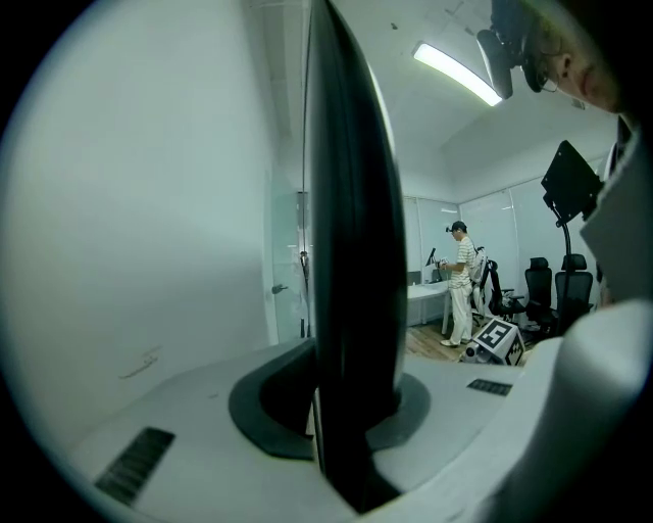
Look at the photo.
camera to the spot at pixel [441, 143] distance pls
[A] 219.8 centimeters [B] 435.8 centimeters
[A]
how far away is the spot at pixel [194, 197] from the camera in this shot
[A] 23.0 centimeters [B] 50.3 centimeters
[B]
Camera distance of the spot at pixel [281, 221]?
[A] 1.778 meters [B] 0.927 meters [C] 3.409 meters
[A]
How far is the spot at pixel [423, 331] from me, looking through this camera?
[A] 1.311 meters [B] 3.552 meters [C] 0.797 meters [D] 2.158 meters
[D]
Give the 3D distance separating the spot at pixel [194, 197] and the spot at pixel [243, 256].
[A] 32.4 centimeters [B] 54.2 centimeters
[B]
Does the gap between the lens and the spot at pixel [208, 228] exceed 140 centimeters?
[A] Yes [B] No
[B]
